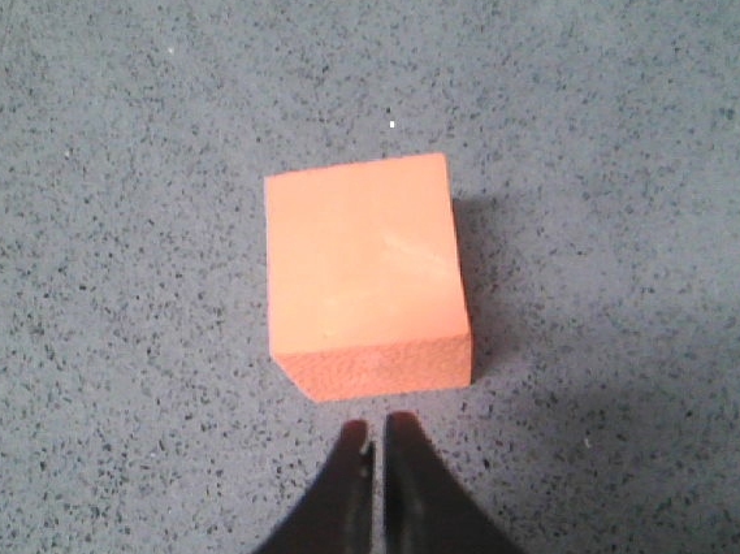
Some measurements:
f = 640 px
Prompt: What's the approach-axis offset to the orange block @ (370, 319) from the fingertips?
Response: 7.3 centimeters

Prompt: How far do the fingertips need to slide left or right to match up with the orange block @ (370, 319)?
Response: left by 0.5 centimeters

